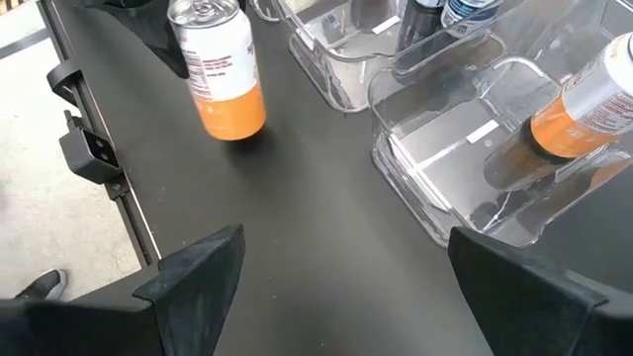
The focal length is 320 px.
Would the gripper have to move left or right to meet the can @ 210,21?
Answer: left
tcp to the can @ 210,21 along the approach axis, how far
I need it in meters. No need to be exact.
Answer: 0.17
I'm the arm. In my wrist camera, how far is the can @ 210,21 above or below where I'm pointing, in meters? No need to be exact. Count down as positive.
Answer: -0.08
